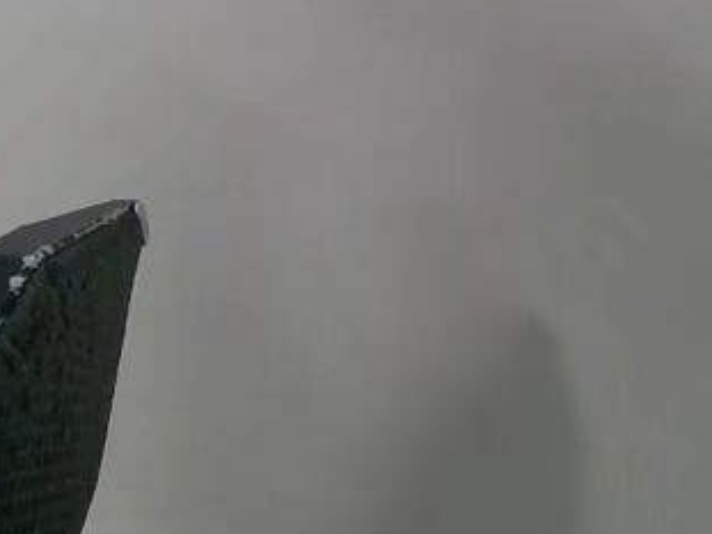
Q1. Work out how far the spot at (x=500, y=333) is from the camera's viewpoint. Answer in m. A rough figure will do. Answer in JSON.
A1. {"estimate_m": 0.13}

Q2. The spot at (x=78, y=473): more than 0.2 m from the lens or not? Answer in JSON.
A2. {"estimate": false}

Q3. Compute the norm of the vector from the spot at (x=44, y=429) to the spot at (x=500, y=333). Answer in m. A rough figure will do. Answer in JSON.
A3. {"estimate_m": 0.07}

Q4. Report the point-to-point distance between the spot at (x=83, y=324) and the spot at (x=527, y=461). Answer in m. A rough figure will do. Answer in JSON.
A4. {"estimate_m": 0.07}

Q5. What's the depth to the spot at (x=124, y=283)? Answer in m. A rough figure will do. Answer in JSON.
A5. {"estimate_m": 0.09}

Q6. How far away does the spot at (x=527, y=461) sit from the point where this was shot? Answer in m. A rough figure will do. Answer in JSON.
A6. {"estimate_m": 0.13}

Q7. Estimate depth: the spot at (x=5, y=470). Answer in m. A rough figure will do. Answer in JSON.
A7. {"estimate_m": 0.07}

